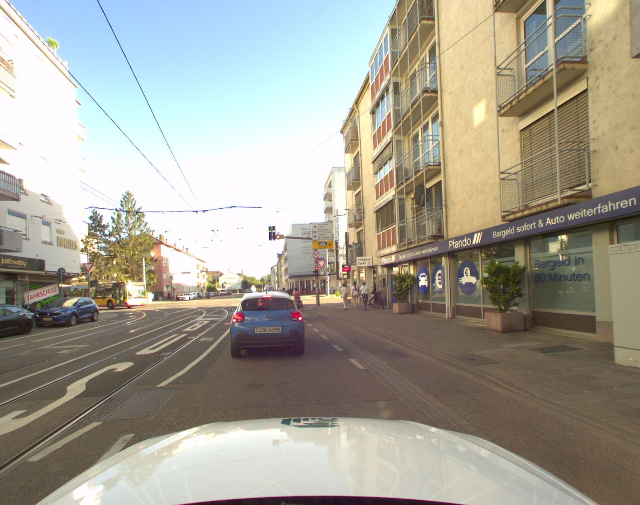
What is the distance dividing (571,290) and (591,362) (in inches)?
112

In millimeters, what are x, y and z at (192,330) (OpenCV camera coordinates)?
(-4946, 2998, 12844)

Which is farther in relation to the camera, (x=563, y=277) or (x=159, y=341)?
(x=159, y=341)

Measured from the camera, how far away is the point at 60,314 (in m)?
17.2

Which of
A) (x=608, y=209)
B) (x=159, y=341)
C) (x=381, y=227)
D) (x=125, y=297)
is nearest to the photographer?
(x=608, y=209)

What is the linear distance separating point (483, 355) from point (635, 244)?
2.86 metres

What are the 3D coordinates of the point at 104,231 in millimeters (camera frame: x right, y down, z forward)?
(-38033, -3438, 59450)

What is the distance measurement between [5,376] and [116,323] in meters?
12.4

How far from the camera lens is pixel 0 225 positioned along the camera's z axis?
1859 centimetres

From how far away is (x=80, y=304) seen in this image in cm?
1862

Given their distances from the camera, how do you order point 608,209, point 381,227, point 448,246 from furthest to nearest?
1. point 381,227
2. point 448,246
3. point 608,209

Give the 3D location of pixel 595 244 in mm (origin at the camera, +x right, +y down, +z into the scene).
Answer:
(5716, -120, 7491)

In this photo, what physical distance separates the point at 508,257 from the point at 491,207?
1.64m

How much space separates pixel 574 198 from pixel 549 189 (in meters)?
0.84

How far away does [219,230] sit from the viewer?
22288 millimetres

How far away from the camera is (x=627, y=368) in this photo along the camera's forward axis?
5.24m

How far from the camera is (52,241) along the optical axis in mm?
23197

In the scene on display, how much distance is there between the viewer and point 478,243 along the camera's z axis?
1065cm

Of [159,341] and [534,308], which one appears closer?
[534,308]

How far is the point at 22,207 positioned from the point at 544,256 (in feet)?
87.6

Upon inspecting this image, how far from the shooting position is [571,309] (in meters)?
8.09

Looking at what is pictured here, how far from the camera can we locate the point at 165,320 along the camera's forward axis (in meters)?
18.1

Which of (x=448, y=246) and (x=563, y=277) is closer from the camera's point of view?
(x=563, y=277)
